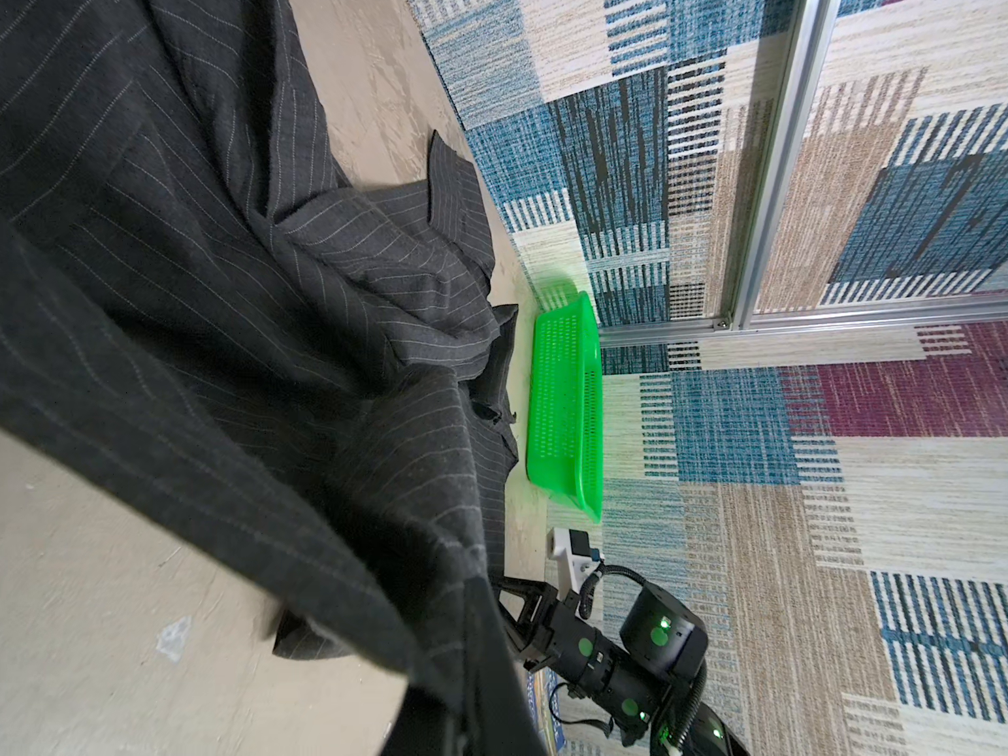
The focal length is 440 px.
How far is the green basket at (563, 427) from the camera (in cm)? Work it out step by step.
Physical size: about 32.4 cm
Opposite edges: (564, 307), (564, 500)
Apparent size = 500 - 307 = 193 px
Distance = focal length * physical size / apparent size = 440 * 32.4 / 193 = 73.9 cm
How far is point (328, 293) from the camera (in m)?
0.269
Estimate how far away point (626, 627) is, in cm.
46.3
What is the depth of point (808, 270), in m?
0.757
